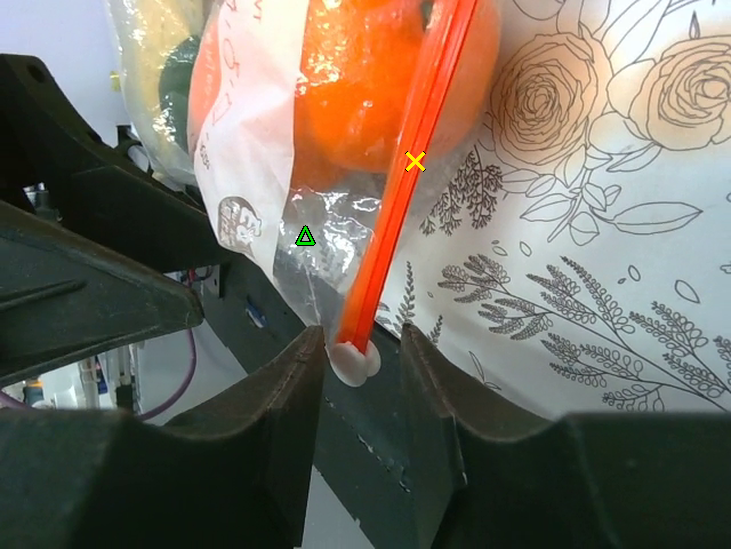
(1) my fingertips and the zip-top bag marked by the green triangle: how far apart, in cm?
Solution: approx. 4 centimetres
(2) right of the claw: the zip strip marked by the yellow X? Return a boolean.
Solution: true
